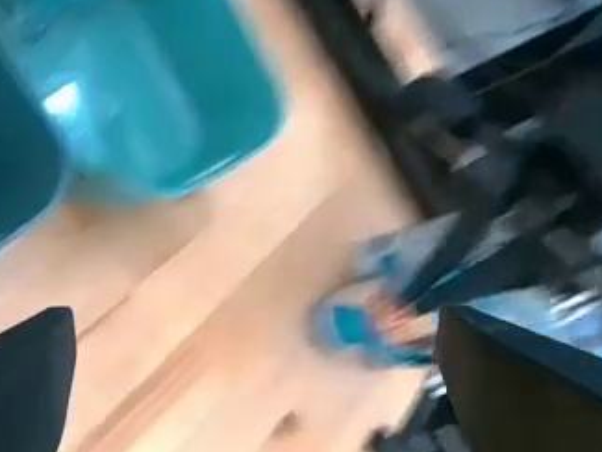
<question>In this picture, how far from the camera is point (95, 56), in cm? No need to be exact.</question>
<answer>38cm</answer>
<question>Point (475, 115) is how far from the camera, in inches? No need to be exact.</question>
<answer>14in</answer>
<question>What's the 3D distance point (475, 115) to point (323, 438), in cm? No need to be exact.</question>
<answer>25cm</answer>
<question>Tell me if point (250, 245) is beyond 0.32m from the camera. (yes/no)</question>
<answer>yes</answer>
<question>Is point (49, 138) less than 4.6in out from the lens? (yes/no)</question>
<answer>no</answer>
